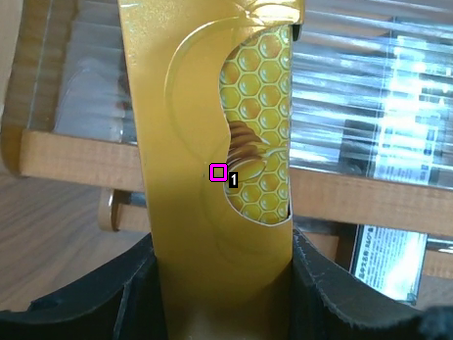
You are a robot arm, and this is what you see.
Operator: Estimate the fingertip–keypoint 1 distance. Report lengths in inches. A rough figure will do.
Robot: 2 inches
